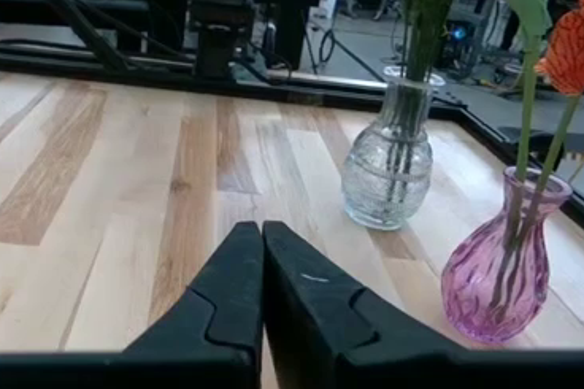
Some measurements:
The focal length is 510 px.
- the small purple vase depth along approach from the gripper tips: 6.9in
- alignment offset from the tool axis to the small purple vase: 6.4in right, then 4.8in down
